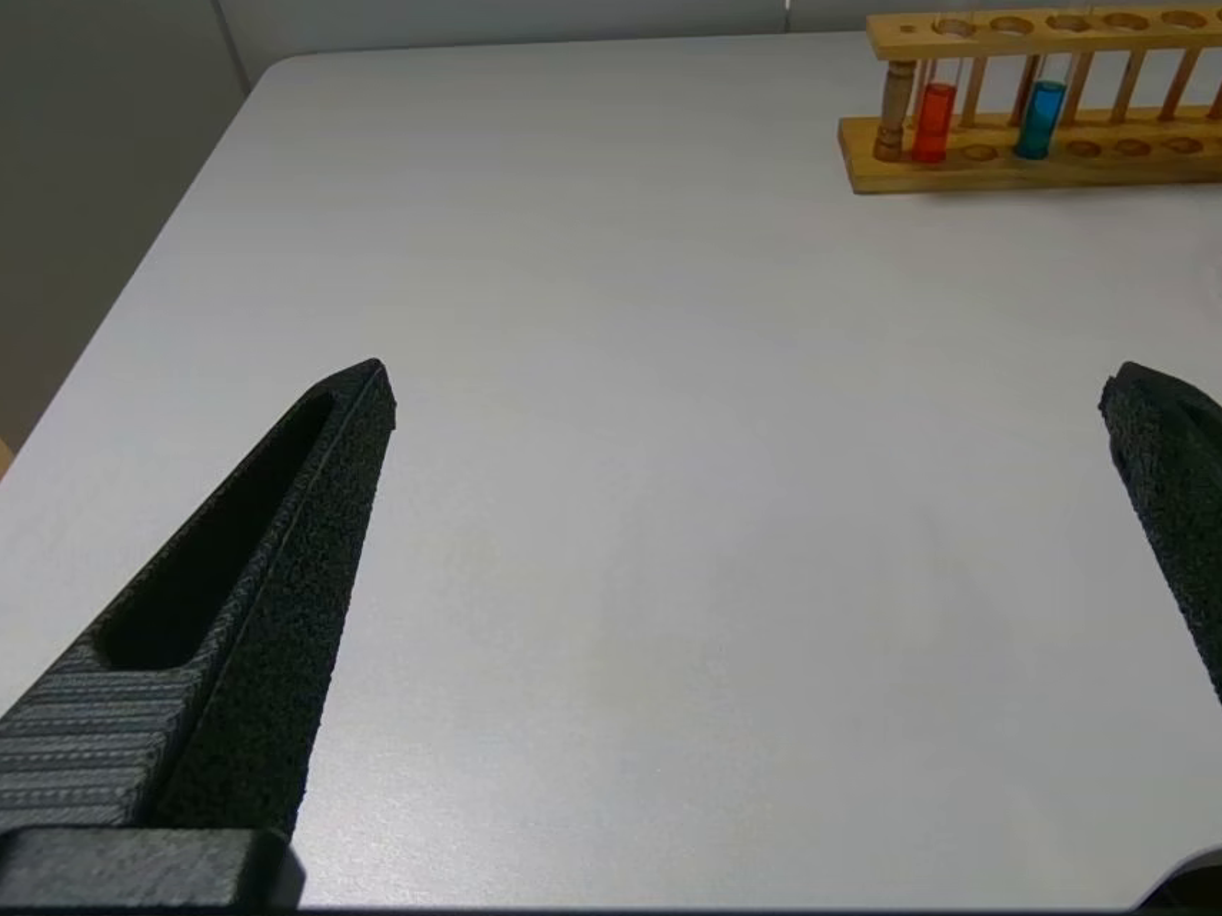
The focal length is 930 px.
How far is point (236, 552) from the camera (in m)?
0.09
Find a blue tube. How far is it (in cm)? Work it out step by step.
Pixel: (1048, 92)
Edges: (1029, 158), (1051, 80)
Size in the image = √((1051 − 1029)² + (158 − 80)²) = 81 px
True size ≈ 4.1 cm
Depth = focal length × true size / size in the image = 930 × 4.1 / 81 = 47.1 cm
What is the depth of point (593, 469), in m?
0.38
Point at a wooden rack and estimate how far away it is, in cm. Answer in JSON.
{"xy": [1169, 142], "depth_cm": 51.9}
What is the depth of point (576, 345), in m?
0.43
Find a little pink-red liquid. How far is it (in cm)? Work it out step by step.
Pixel: (941, 92)
Edges: (926, 162), (940, 83)
Size in the image = √((940 − 926)² + (162 − 83)²) = 80 px
True size ≈ 4.2 cm
Depth = focal length × true size / size in the image = 930 × 4.2 / 80 = 48.8 cm
